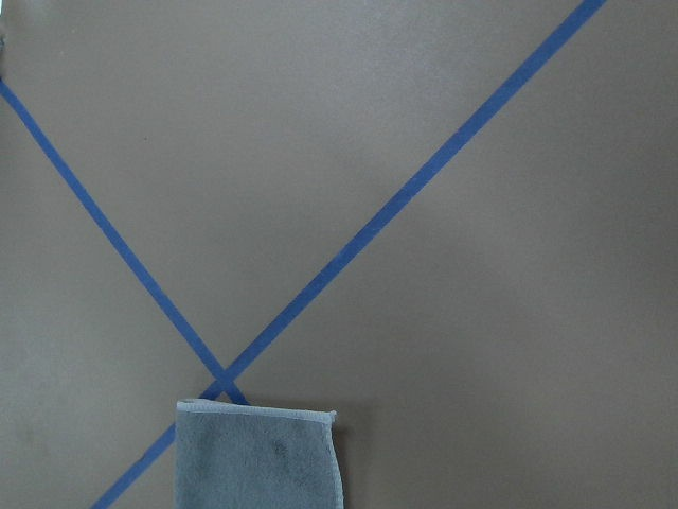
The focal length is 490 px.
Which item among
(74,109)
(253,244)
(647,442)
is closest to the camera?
(647,442)

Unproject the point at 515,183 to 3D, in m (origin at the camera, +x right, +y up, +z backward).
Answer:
(0.107, 0.042, -0.298)

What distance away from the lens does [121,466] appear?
0.38 meters

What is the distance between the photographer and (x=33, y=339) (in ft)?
1.36

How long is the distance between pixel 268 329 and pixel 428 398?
0.12m

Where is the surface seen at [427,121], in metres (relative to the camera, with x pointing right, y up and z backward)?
(0.057, 0.085, -0.318)

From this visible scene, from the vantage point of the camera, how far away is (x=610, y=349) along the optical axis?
276mm

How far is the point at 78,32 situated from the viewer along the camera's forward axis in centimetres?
42.2

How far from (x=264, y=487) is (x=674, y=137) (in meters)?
0.34

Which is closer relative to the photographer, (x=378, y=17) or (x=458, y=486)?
(x=458, y=486)

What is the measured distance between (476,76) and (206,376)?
278 millimetres

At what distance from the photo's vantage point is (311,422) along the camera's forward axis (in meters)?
0.33

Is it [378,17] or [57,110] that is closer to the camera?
[378,17]

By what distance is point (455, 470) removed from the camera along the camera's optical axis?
0.979ft

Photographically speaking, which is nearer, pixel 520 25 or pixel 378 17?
pixel 520 25

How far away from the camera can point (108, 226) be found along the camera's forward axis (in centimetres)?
39.7

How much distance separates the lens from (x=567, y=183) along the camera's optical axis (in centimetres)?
28.9

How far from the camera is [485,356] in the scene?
0.30m

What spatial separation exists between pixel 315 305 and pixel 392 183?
97 mm

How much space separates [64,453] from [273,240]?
0.827ft

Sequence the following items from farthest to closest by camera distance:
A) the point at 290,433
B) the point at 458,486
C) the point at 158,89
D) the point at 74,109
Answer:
the point at 74,109 → the point at 158,89 → the point at 290,433 → the point at 458,486

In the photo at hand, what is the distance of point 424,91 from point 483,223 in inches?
3.74

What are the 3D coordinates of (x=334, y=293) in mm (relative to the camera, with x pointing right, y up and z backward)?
(-3, -27, -330)
